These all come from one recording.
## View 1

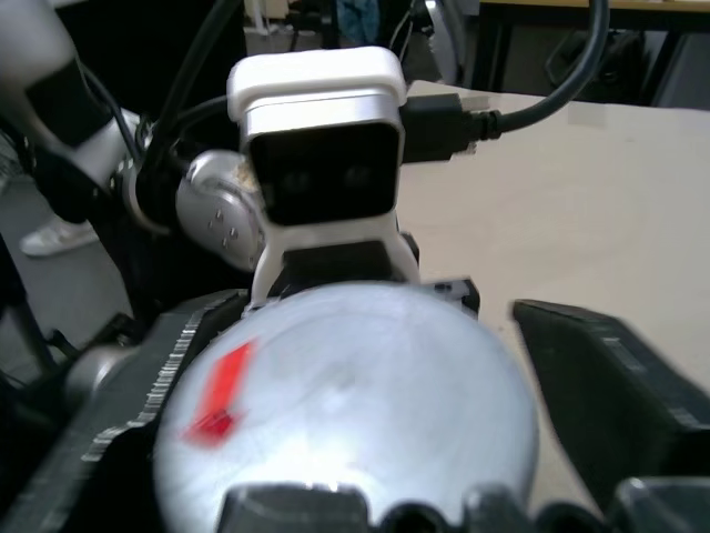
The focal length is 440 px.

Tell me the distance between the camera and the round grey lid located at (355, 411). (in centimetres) 6.2 centimeters
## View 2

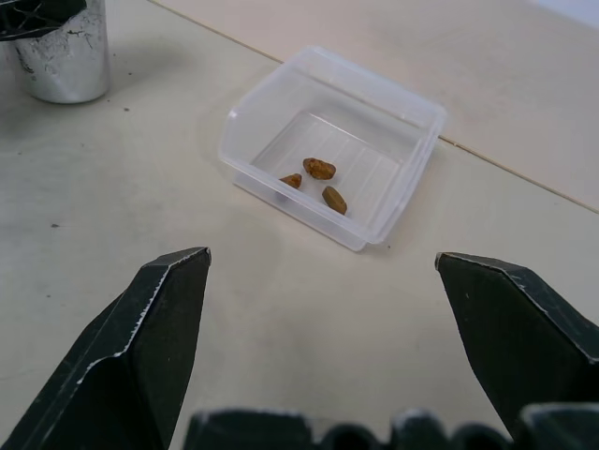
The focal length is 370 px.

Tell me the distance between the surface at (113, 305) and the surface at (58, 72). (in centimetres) 21.0 centimeters
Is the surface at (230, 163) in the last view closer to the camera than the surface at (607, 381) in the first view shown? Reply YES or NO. NO
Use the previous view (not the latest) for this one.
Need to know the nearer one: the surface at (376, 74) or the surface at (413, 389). The surface at (413, 389)
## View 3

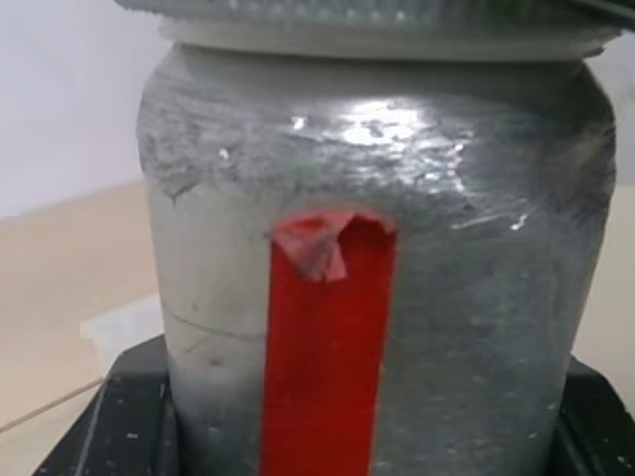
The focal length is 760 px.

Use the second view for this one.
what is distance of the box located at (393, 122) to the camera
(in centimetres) 28.7 centimeters
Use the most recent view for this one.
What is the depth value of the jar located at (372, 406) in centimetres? 6.1 centimeters
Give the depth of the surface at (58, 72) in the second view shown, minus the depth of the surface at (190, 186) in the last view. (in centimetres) 15.3 centimeters
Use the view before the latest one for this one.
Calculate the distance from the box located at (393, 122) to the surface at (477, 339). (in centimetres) 23.2 centimeters
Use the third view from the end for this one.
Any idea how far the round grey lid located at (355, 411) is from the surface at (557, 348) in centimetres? 4.4 centimeters
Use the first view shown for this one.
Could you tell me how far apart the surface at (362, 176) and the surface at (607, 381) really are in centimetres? 7.5 centimeters
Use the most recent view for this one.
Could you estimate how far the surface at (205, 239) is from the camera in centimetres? 6.3 centimeters
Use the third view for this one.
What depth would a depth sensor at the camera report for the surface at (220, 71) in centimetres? 6.2 centimeters
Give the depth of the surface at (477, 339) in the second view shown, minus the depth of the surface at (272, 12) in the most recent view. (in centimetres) 2.6 centimeters
